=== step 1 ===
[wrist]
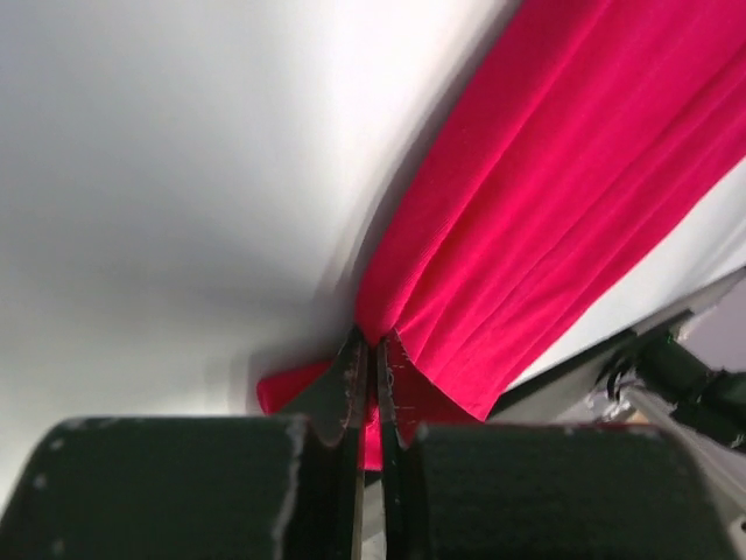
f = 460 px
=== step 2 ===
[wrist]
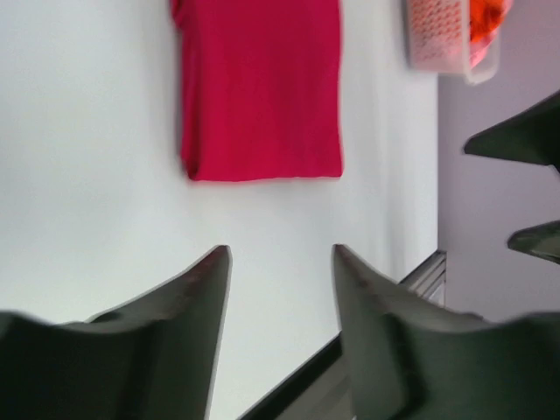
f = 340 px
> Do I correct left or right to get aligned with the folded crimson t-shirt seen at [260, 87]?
Left
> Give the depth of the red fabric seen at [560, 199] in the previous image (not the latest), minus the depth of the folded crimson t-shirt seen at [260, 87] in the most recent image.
-13.7 cm
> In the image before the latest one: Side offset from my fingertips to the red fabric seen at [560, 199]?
7.0 cm to the right
